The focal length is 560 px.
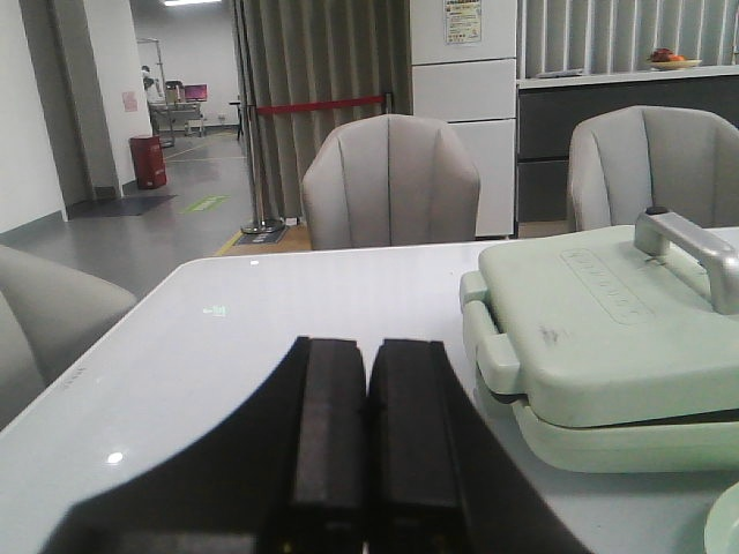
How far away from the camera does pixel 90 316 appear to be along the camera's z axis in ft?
2.38

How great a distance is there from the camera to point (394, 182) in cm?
163.2

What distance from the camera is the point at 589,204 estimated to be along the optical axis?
1.27 meters

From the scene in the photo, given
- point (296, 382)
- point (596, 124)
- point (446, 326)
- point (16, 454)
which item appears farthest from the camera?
point (596, 124)

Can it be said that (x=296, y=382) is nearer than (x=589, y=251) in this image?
Yes

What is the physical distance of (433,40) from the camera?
3109mm

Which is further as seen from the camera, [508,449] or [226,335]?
[226,335]

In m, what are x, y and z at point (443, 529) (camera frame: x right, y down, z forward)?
(0.009, 0.034, 0.070)

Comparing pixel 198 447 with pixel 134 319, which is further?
pixel 134 319

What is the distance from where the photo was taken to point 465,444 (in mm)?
82

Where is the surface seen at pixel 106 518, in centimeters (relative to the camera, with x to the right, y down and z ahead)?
(-2.8, 2.8, 6.1)

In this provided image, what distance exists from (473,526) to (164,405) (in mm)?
502

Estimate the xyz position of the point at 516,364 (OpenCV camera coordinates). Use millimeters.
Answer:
(98, 76, 381)

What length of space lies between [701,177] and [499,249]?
1.02 metres

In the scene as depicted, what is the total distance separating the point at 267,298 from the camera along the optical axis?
75.5cm

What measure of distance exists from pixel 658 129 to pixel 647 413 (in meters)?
1.20

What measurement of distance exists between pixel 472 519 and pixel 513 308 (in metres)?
0.38

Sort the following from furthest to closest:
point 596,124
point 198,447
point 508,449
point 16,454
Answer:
1. point 596,124
2. point 16,454
3. point 508,449
4. point 198,447

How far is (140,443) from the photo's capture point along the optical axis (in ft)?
1.52

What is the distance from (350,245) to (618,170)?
0.73m

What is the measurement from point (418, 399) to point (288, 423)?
2.2 cm

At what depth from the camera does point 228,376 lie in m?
0.56

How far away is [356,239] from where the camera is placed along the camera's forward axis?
164.0cm
